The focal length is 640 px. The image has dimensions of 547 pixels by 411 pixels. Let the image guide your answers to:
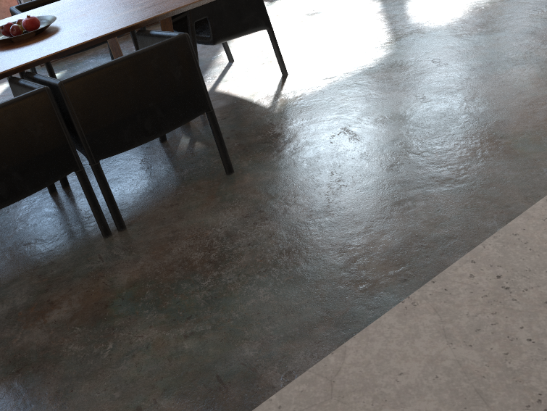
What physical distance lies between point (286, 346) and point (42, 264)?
1.35m

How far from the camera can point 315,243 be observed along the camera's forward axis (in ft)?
8.86

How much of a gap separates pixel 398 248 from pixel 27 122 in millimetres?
1657

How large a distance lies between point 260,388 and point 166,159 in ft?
6.26

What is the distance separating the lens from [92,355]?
7.63ft

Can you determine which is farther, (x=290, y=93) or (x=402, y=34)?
(x=402, y=34)

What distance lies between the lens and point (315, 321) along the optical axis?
2.29 meters

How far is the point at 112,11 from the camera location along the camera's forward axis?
375cm

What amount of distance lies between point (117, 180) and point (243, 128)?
825 mm

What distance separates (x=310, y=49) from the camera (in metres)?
4.91

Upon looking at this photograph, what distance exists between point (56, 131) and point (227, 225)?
867mm

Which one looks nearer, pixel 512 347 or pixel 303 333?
pixel 512 347

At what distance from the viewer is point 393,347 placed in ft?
2.64

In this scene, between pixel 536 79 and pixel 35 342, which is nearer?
pixel 35 342

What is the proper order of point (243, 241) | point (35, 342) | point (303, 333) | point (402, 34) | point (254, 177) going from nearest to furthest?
1. point (303, 333)
2. point (35, 342)
3. point (243, 241)
4. point (254, 177)
5. point (402, 34)

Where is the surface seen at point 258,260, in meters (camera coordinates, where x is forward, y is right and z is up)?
(2.67, -0.06, -0.23)

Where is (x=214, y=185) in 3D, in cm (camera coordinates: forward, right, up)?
(330, -31, 10)

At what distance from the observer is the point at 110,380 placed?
2200 mm

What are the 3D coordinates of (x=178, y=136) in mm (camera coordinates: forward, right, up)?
(3927, -583, 422)

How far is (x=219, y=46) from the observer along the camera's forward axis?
5427 millimetres

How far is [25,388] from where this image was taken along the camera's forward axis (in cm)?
223

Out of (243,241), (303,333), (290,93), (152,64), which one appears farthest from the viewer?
(290,93)

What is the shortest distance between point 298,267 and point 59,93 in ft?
4.30
